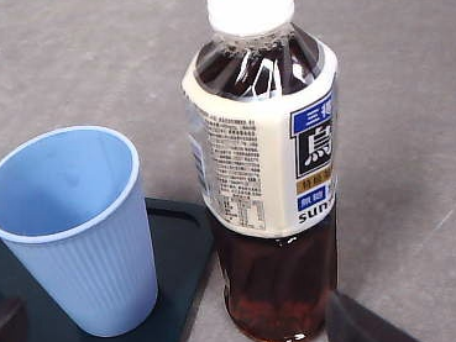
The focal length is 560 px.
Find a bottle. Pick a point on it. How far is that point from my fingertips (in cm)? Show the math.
Where the fingertips would meet: at (179, 312), depth: about 12.3 cm
Bottle: at (257, 84), depth: about 19.9 cm
Ahead = object depth - fingertip depth = 19.9 - 12.3 = 7.6 cm
Right of the fingertips: about 2.8 cm
Down from the fingertips: about -6.3 cm
Straight-line distance = sqrt(ahead^2 + right^2 + down^2) = sqrt(7.6^2 + 2.8^2 + (-6.3)^2) = 10.3 cm
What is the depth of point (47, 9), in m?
0.66
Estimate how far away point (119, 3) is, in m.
0.64
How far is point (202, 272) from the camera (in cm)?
35.1
